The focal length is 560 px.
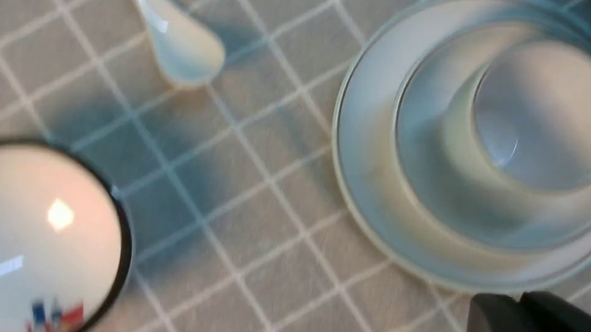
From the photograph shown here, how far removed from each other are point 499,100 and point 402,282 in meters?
0.123

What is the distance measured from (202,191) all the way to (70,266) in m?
0.081

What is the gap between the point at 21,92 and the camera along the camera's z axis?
32.8 centimetres

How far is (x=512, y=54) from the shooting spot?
0.847 feet

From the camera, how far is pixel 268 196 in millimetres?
328

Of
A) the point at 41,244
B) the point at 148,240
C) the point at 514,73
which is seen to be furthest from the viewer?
the point at 148,240

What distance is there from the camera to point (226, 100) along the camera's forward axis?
0.333m

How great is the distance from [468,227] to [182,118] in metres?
0.173

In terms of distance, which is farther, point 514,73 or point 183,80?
point 183,80

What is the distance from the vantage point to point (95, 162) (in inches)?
12.81

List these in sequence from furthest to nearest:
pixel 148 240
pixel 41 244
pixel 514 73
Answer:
pixel 148 240 → pixel 41 244 → pixel 514 73

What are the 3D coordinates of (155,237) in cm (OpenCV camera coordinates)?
(-8.1, 4.2, 32.2)

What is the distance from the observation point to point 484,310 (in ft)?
0.348

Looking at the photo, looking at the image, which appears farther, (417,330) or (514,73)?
(417,330)

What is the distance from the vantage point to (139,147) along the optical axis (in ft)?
1.075

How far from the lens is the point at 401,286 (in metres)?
0.326

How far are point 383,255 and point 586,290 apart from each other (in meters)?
0.125

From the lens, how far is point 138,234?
0.322 metres

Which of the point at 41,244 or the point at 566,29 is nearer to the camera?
the point at 41,244

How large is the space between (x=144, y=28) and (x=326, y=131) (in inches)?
4.88

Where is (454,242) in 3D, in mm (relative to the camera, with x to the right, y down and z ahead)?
(91, 44, 317)

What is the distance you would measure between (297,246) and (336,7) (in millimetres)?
147

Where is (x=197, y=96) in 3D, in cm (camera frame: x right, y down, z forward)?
(-5.8, -4.1, 33.3)
